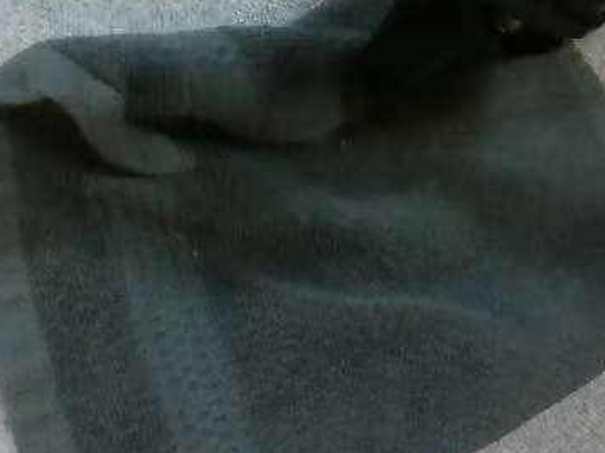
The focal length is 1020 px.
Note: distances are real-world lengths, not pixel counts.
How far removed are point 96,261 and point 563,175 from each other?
0.195 metres

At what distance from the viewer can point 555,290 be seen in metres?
0.406

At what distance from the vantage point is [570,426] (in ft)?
1.262

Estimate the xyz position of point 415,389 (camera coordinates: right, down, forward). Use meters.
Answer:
(0.041, 0.060, 0.373)

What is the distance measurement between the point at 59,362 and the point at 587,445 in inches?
7.63

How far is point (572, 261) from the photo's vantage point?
1.355ft

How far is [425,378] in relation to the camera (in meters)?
0.375

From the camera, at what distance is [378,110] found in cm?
41.4

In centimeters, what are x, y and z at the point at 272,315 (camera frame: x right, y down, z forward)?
(-1.1, 3.2, 36.9)

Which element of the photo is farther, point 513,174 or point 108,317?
point 513,174

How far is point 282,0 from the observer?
42.8cm

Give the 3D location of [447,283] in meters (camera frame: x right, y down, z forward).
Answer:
(0.056, 0.022, 0.393)

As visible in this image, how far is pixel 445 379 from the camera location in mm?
377

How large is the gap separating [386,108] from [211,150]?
7.6 centimetres

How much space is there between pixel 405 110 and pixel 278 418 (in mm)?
139

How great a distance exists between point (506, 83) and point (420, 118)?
0.161ft

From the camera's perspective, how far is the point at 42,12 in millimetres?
396

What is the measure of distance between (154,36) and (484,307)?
0.532ft

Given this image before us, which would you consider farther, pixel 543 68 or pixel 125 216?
pixel 543 68

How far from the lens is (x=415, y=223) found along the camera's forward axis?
1.312ft

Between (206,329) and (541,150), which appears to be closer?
(206,329)
